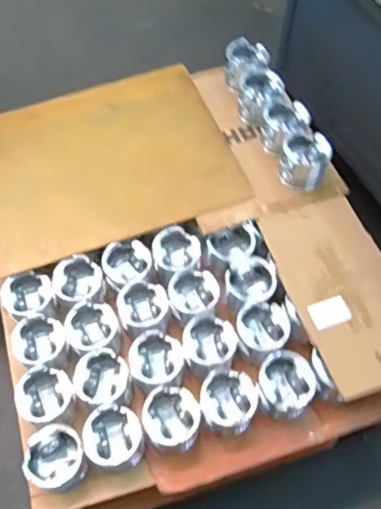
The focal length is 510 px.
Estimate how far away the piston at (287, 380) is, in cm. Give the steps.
Opposite edges: (287, 349), (287, 419)
Physical size ≈ 14.7 cm
Size in the image = 419 − 349 = 70 px
Depth = focal length × physical size ÷ size in the image = 510 × 14.7 ÷ 70 = 107.1 cm
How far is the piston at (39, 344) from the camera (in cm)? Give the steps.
Opposite edges: (10, 345), (68, 346)
Physical size ≈ 12.6 cm
Size in the image = √((68 − 10)² + (346 − 345)²) = 58 px
Depth = focal length × physical size ÷ size in the image = 510 × 12.6 ÷ 58 = 110.8 cm
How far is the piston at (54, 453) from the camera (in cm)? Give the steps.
Opposite edges: (55, 423), (55, 492)
Physical size ≈ 13.6 cm
Size in the image = 492 − 423 = 69 px
Depth = focal length × physical size ÷ size in the image = 510 × 13.6 ÷ 69 = 100.5 cm
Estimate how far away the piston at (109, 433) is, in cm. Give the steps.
Opposite edges: (113, 403), (113, 471)
Physical size ≈ 13.7 cm
Size in the image = 471 − 403 = 68 px
Depth = focal length × physical size ÷ size in the image = 510 × 13.7 ÷ 68 = 102.8 cm
